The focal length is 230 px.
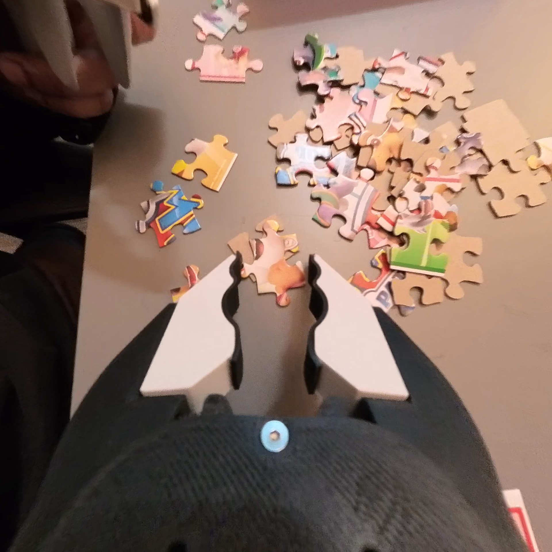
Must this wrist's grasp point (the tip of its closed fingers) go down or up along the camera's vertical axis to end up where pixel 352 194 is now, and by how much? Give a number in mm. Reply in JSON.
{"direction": "up", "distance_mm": 43}

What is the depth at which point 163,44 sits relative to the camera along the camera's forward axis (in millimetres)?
198

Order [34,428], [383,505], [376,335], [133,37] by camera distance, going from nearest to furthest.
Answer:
1. [383,505]
2. [376,335]
3. [133,37]
4. [34,428]

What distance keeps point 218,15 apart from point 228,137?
12.1 centimetres

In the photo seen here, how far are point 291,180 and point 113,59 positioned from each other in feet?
0.380

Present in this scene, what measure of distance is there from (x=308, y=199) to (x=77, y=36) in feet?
0.532

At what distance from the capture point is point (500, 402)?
14.1cm

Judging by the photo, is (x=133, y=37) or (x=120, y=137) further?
(x=120, y=137)

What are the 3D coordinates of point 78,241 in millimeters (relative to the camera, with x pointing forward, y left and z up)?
(277, 237, 41)

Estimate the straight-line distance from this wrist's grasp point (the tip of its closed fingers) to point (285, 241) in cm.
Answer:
1.6

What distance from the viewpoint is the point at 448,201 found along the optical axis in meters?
0.164

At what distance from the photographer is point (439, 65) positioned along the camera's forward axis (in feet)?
0.594

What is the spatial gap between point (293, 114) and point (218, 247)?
0.121 m

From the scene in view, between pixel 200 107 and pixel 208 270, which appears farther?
pixel 200 107

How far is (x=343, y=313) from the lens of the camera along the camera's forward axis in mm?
88

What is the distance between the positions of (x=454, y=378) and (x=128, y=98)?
0.315 metres

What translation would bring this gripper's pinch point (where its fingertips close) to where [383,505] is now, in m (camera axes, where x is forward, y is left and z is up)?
(-0.112, -0.019, -0.055)

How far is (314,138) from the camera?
175 mm

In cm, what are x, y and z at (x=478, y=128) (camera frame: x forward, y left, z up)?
(17.3, -15.2, 11.0)

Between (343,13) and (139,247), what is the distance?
0.259 m

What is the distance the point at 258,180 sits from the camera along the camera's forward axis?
6.81 inches

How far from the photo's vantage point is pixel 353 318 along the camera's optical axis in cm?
8.6

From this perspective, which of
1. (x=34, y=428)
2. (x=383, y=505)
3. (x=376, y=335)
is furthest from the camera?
(x=34, y=428)

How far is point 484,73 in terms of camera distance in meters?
0.184

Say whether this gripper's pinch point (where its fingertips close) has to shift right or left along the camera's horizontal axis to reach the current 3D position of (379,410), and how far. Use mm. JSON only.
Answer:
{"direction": "right", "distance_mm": 26}

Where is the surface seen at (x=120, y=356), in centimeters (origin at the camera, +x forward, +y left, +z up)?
(7.2, 4.8, -2.5)

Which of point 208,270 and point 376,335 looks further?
point 208,270
